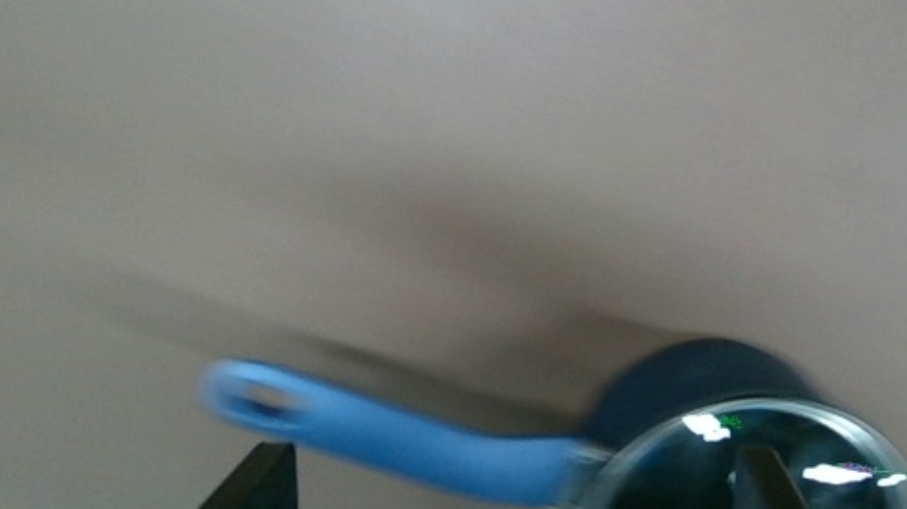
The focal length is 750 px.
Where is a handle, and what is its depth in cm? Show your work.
Position in the image: (389, 436)
Endpoints: (391, 473), (407, 409)
Span in pixels = sqrt((407 - 391)^2 + (473 - 409)^2) = 66 px
Real span ≈ 3.0 cm
Distance = focal length * real span / span in pixels = 750 * 3.0 / 66 = 34.1 cm
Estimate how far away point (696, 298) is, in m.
0.424
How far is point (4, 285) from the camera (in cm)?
39.0
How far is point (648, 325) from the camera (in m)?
0.424
